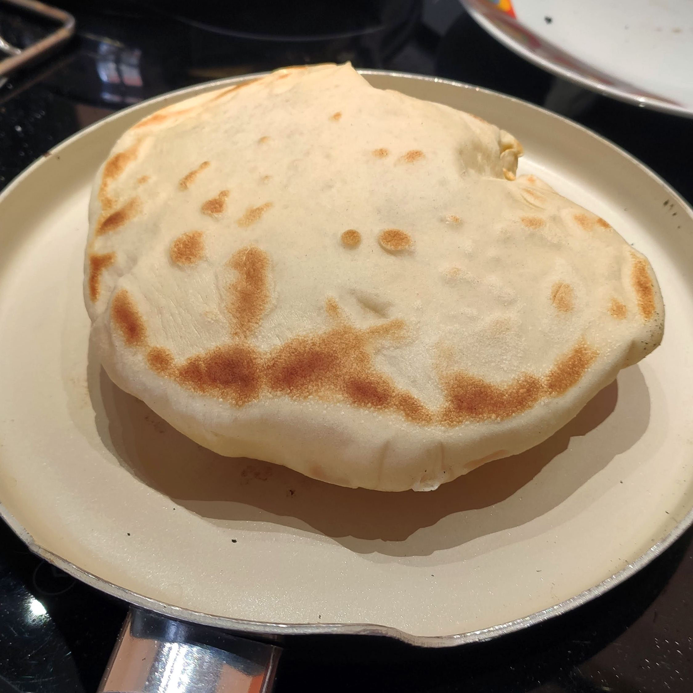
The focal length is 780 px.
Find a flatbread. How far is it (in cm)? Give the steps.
Location: (355, 281)
Opposite edges: (93, 226), (658, 343)
Size in the image = sqrt((658 - 93)^2 + (343 - 226)^2) = 577 px
True size: about 19.5 cm
Depth = focal length * true size / size in the image = 780 * 19.5 / 577 = 26.4 cm
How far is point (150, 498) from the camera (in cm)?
27.4
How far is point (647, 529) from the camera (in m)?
0.27
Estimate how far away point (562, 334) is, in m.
0.26
